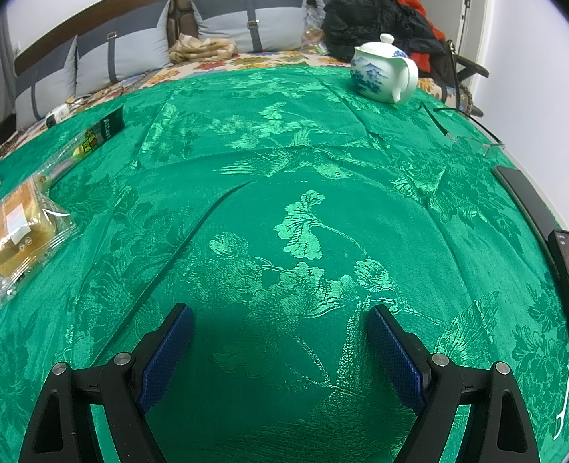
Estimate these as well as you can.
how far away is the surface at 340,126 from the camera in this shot 24 cm.
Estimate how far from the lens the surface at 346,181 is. 18 cm.
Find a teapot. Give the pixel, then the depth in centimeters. 384,73, 27 cm
